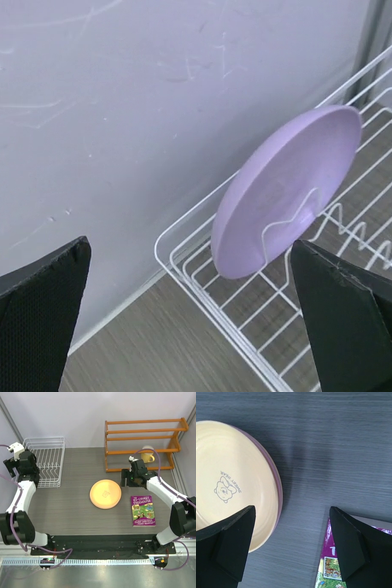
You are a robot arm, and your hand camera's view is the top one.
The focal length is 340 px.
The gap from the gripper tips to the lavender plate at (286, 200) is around 21.8 cm.
